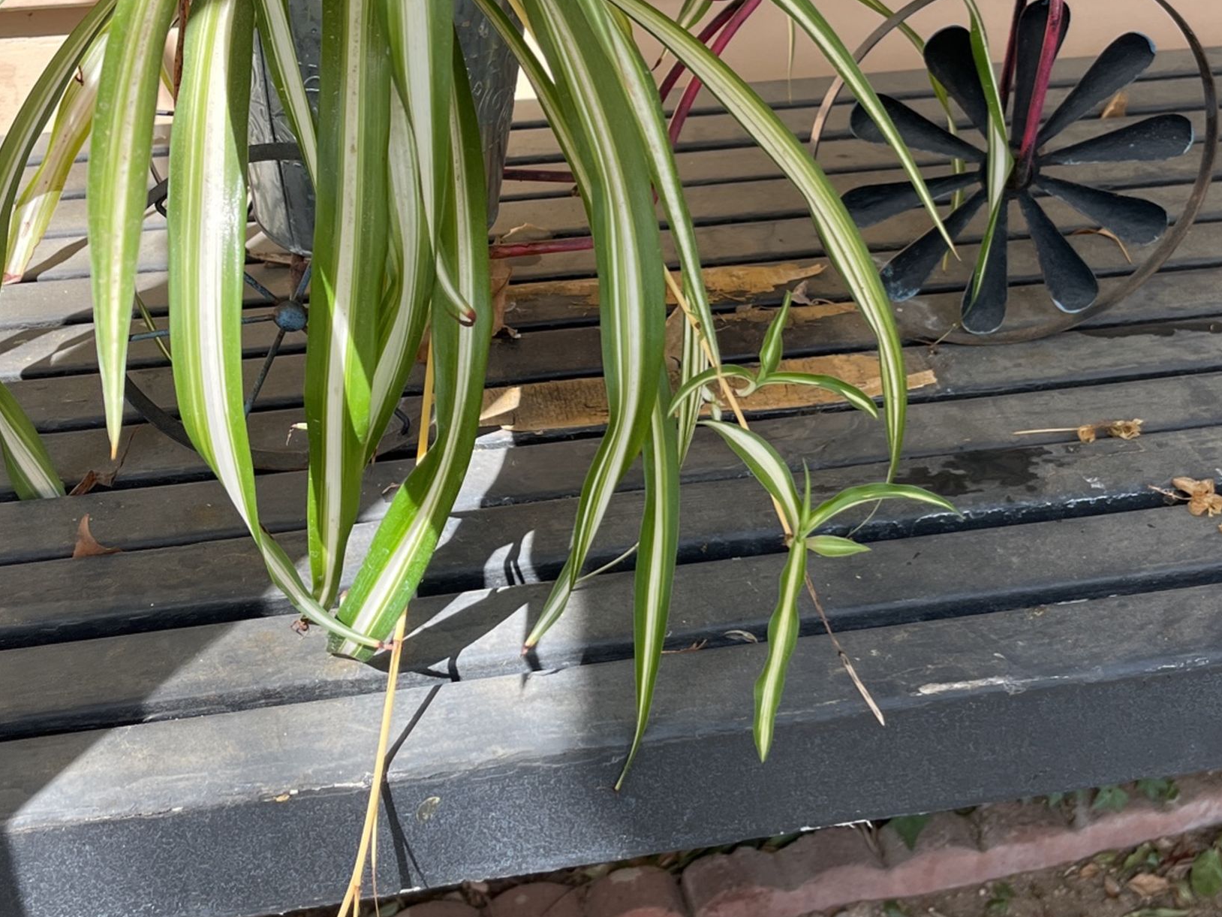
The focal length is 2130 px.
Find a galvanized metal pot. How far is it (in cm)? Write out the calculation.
Pixel: (293, 179)
Endpoints: (251, 165), (516, 61)
Span in the image = √((516 - 251)² + (165 - 61)²) = 285 px
True span ≈ 11.4 cm
Depth = focal length · true span / span in the image = 2130 · 11.4 / 285 = 85.2 cm
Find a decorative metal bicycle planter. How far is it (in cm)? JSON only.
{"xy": [949, 54], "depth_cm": 96.2}
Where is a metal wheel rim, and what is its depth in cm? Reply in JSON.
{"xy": [1188, 204], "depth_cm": 94.9}
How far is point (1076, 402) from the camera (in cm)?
92.2
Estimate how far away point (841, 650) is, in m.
0.779
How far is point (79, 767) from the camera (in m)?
0.740
